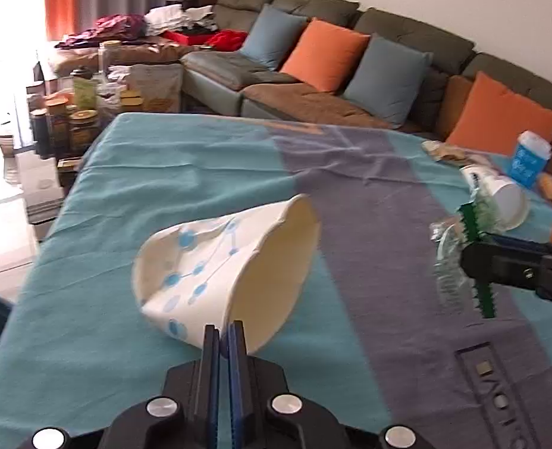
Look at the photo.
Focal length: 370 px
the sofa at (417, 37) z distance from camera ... 160 cm
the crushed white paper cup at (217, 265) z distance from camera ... 14 cm
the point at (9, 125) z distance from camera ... 157 cm
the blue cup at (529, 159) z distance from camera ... 45 cm
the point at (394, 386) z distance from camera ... 18 cm
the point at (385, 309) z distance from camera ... 23 cm
